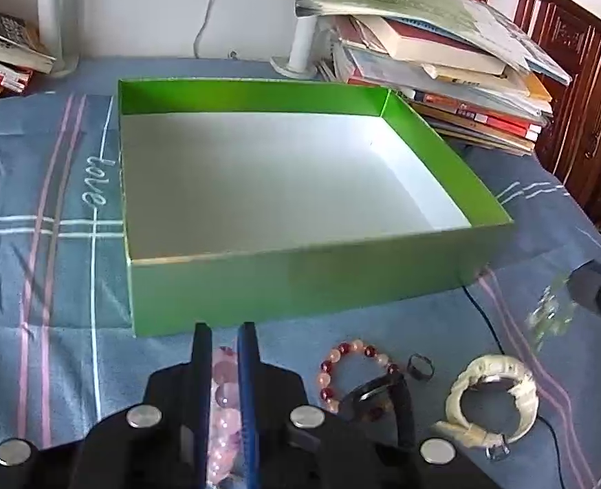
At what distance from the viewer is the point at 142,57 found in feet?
1.772

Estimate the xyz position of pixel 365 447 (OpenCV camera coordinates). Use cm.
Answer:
(1.3, 3.7, 7.1)

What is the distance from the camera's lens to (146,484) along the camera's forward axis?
0.062m

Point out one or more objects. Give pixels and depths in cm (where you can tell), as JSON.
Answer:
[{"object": "dark band", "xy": [394, 403]}, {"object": "small dark ring", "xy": [421, 366]}, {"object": "pink bead bracelet", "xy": [225, 414]}, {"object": "green box", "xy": [311, 286], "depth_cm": 25.4}, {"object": "cream-white wristwatch", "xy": [494, 400], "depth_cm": 27.0}]

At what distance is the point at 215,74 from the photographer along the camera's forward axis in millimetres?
542

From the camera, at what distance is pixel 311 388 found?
0.814 ft

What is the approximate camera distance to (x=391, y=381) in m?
0.232

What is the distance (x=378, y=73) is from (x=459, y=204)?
0.556 feet

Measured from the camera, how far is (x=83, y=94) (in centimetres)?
39.2

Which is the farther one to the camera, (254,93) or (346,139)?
(346,139)

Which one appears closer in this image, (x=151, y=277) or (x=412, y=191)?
(x=151, y=277)

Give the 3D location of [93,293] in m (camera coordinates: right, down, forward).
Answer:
(-0.133, 0.033, 0.251)

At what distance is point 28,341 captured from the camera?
21.2 cm

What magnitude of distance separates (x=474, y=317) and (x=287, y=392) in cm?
27.2

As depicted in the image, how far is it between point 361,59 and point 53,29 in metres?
0.377

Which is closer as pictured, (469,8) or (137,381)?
(137,381)

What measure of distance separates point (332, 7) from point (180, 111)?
0.558 ft

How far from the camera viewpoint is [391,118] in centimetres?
42.3
